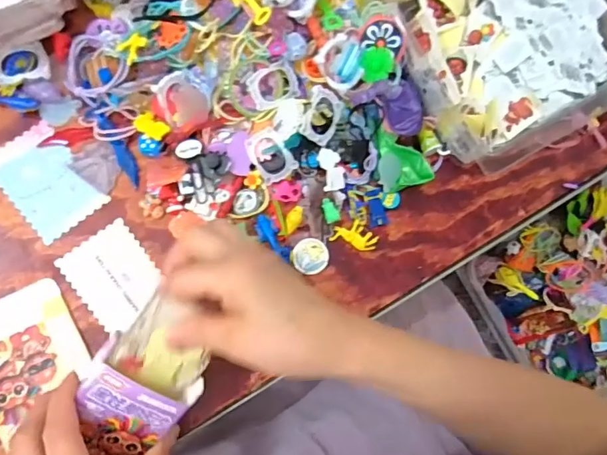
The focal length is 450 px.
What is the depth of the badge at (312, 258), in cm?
39.3
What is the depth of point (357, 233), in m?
0.398
